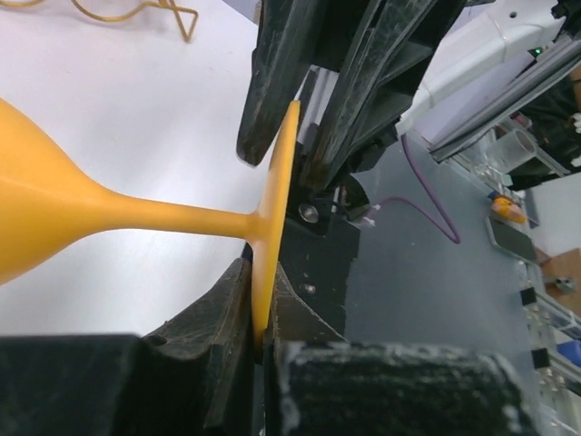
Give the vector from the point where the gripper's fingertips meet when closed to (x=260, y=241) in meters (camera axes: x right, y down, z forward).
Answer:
(0.003, -0.012, -0.043)

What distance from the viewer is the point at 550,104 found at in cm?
131.7

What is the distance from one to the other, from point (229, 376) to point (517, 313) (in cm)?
76.6

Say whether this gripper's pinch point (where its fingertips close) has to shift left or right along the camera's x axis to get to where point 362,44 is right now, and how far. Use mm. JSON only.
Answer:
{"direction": "right", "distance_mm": 34}

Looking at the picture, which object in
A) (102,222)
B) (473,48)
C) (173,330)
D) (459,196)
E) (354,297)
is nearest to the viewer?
(173,330)

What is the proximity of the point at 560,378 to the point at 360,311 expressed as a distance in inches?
15.96

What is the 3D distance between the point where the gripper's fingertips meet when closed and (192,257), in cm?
27.7

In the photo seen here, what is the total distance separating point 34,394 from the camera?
30 mm

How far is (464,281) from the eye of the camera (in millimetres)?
659

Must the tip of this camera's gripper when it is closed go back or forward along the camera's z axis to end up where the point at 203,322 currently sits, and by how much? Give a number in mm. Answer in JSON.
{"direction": "back", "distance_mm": 63}

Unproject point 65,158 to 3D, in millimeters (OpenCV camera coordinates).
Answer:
(-67, -18, 113)

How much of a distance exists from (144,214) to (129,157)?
1.136 ft

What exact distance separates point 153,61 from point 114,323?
35.1 centimetres

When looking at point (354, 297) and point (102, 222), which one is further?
point (354, 297)

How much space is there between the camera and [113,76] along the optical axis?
46.5 centimetres

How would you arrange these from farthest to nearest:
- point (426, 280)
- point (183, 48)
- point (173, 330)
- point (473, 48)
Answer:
point (426, 280) → point (183, 48) → point (473, 48) → point (173, 330)

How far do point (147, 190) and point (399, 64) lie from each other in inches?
13.05

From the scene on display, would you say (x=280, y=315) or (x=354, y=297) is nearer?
(x=280, y=315)

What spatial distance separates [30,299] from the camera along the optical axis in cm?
30.9

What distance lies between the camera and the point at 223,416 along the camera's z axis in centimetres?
6.3

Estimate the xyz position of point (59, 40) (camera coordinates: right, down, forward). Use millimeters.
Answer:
(-271, -208, 447)

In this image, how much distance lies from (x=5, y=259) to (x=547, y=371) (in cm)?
76.6

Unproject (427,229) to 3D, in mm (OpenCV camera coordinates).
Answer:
(229, 19, 672)

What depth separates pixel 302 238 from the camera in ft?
1.647

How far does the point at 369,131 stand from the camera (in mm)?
156

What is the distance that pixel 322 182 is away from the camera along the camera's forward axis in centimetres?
12.9
